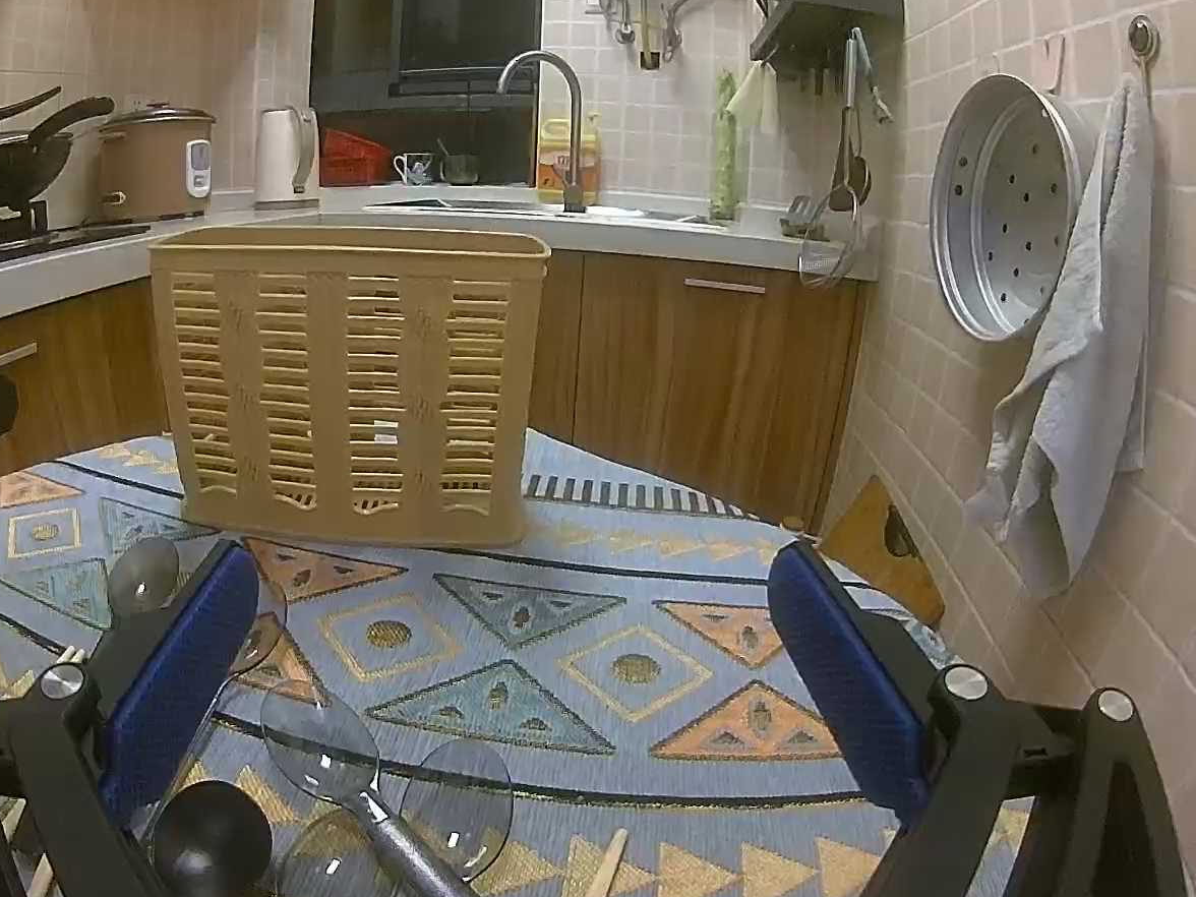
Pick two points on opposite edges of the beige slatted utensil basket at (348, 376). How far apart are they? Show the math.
Physical size ≈ 16.2 cm
Opposite edges: (339, 539), (351, 227)
Size in pixels = sqrt((351 - 339)^2 + (539 - 227)^2) = 312 px
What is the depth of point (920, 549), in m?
0.684
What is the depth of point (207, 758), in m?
0.167
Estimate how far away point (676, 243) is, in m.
1.036
